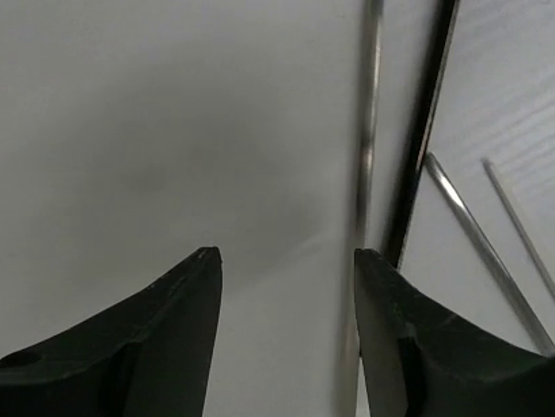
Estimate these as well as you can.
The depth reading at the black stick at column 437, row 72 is 14.8 cm.
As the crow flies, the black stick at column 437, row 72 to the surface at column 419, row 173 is 3.0 cm.
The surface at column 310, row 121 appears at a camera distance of 15.6 cm.
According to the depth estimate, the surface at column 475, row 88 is 15.0 cm from the camera.
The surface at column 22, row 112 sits 15.9 cm from the camera.
